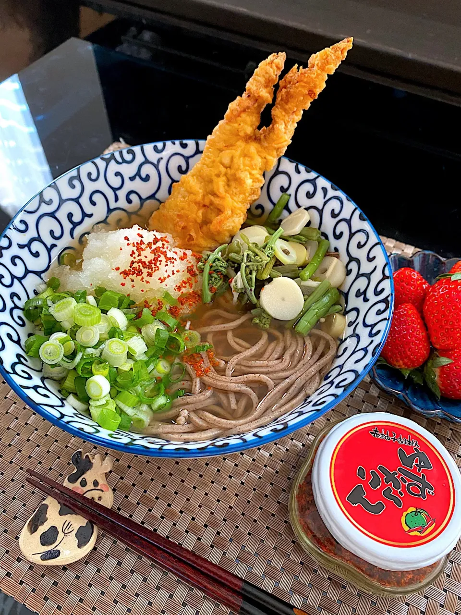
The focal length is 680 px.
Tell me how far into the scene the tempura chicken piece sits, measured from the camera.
Roughly 35.6 centimetres
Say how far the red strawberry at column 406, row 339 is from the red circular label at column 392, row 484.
Roughly 7.1 centimetres
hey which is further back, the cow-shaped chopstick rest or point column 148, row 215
Point column 148, row 215
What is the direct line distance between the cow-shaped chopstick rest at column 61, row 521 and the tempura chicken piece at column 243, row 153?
Roughly 20.0 centimetres
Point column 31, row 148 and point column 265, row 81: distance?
Roughly 20.0 centimetres
